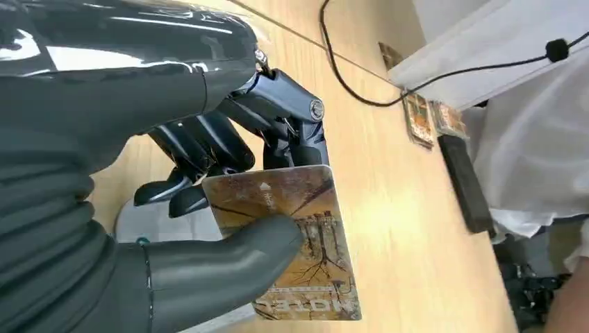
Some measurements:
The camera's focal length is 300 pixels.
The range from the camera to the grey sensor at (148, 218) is 17.4 cm.
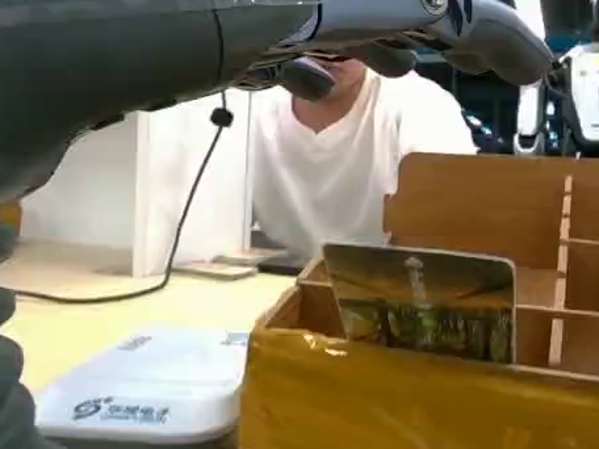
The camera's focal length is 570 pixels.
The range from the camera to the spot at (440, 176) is 31.2 cm.
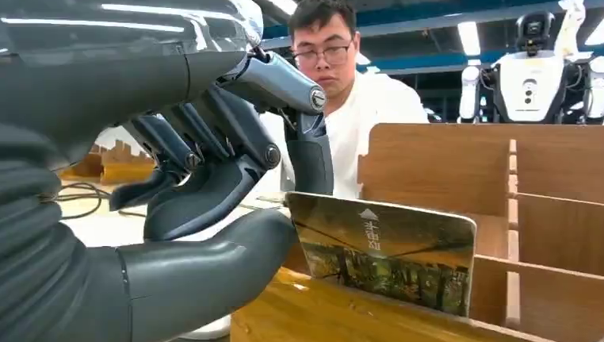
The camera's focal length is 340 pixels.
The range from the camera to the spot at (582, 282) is 11.3 cm.
